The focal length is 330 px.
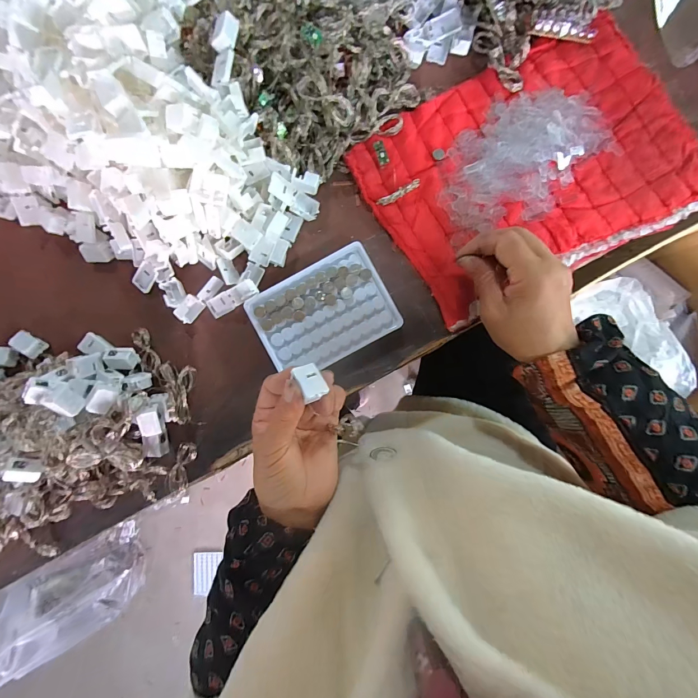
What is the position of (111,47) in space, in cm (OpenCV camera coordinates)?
(-18.8, -23.9, 26.1)

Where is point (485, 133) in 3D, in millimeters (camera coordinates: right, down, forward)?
(137, -217, 333)

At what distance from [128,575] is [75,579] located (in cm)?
13.4

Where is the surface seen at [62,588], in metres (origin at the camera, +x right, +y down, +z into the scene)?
(-0.791, 0.661, 0.912)

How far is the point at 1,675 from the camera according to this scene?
72.0 centimetres

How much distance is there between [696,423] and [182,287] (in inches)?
18.13

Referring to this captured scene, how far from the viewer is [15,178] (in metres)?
0.31

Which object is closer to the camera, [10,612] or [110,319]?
[110,319]

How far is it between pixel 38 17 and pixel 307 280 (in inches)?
11.56

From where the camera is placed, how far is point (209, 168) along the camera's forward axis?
28.8 cm

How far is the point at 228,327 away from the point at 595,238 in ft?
1.25

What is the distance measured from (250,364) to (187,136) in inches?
8.23

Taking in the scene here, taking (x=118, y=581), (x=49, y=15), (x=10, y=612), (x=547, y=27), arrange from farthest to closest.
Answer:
(x=118, y=581), (x=10, y=612), (x=547, y=27), (x=49, y=15)

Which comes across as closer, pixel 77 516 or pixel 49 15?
pixel 49 15

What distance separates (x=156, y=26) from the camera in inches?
11.20

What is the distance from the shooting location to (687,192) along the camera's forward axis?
328mm

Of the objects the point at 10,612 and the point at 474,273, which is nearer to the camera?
the point at 474,273

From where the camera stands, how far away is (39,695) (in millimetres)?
1056

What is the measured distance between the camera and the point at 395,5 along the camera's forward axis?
312 millimetres

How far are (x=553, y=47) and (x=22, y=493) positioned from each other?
68.5 cm

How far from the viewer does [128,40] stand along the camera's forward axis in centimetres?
26.3

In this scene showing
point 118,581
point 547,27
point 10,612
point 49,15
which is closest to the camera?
point 49,15

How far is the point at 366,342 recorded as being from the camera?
329 millimetres
